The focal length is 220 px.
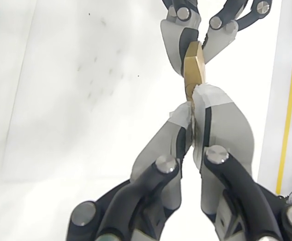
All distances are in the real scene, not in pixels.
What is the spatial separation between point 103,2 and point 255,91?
1.176 ft

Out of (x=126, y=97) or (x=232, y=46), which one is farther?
(x=232, y=46)

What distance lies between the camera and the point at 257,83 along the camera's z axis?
0.459 m

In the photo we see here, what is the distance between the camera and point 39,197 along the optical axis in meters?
0.287

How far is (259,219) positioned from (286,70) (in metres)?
2.148

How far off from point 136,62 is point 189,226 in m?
0.318

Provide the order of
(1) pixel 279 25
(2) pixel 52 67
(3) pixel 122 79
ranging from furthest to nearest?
(1) pixel 279 25 > (3) pixel 122 79 > (2) pixel 52 67

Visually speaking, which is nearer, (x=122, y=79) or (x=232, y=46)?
(x=122, y=79)

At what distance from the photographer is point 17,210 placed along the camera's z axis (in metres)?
0.279

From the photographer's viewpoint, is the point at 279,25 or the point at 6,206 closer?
the point at 6,206

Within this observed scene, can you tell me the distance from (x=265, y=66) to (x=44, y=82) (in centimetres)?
44.8

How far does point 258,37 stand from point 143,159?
0.461 meters

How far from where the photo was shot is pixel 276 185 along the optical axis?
194.2cm

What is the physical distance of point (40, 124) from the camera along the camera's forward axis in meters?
0.273

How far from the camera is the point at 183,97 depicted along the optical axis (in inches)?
14.27

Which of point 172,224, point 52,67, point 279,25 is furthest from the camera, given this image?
point 279,25

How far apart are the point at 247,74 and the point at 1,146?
433 mm

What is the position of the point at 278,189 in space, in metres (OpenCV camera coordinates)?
(1.267, 0.668, 1.970)

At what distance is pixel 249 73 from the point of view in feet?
1.438

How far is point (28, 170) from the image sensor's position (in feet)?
0.907

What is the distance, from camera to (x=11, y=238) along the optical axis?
281 mm

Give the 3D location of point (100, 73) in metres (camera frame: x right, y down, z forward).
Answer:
(-0.058, -0.062, 0.294)

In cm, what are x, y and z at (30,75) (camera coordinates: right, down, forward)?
(-12.7, -5.0, 25.9)
